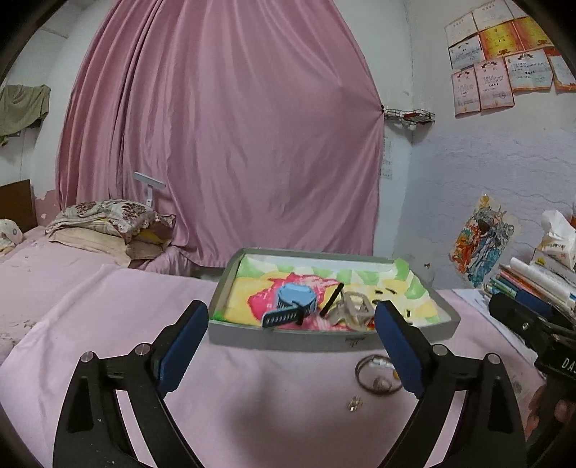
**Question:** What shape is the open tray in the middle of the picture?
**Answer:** Rectangular

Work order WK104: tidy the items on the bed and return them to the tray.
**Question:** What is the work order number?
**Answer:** WK104

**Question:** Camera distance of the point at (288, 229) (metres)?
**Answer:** 1.321

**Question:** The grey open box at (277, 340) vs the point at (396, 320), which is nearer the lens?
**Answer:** point at (396, 320)

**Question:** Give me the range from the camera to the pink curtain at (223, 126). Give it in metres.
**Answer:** 1.096

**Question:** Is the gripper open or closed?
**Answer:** It is open.

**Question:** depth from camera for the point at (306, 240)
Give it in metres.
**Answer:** 1.335

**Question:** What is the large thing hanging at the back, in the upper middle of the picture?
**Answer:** It is a pink curtain.

